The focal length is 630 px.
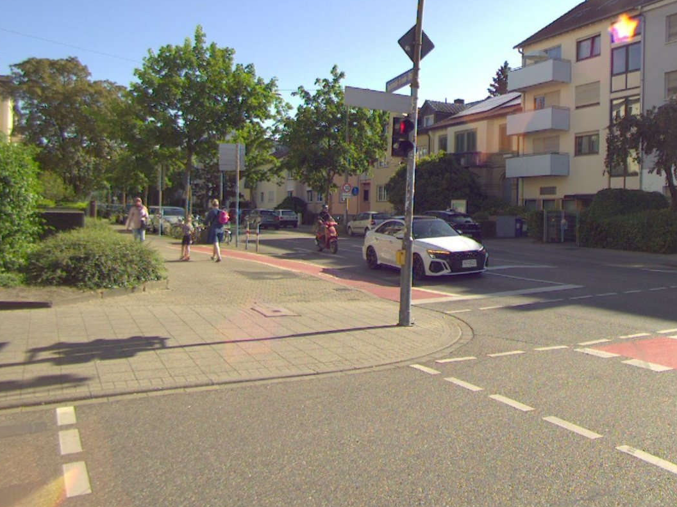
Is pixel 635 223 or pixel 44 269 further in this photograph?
pixel 635 223

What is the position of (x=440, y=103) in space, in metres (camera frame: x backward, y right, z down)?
(-52.22, 8.64, -12.19)

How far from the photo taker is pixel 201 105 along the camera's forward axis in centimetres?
3090

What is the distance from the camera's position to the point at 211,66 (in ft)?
101

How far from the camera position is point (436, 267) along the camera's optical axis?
14.8 m

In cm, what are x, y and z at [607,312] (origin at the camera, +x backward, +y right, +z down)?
(-945, 416, 88)

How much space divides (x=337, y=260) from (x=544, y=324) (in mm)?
10637

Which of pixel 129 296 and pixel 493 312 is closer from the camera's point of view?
pixel 493 312

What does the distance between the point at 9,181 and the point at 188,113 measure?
2194cm

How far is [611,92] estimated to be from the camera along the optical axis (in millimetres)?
33587

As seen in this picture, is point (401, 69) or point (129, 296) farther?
point (129, 296)

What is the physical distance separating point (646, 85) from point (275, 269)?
25461 millimetres

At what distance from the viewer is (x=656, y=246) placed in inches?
906

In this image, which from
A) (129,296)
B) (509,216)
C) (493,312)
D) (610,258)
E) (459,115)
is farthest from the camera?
(459,115)

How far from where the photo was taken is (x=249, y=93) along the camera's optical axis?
103 feet

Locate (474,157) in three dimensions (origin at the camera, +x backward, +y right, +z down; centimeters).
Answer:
(-4438, 978, -659)

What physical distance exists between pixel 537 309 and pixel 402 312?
2.43 metres

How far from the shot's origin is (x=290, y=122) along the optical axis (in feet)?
152

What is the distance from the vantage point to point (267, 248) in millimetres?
22505

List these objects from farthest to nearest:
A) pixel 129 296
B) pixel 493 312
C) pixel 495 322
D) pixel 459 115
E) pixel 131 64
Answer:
1. pixel 459 115
2. pixel 131 64
3. pixel 129 296
4. pixel 493 312
5. pixel 495 322

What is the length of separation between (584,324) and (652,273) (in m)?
7.17

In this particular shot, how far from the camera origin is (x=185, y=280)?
12785mm

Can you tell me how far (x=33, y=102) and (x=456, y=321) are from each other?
61.5 metres
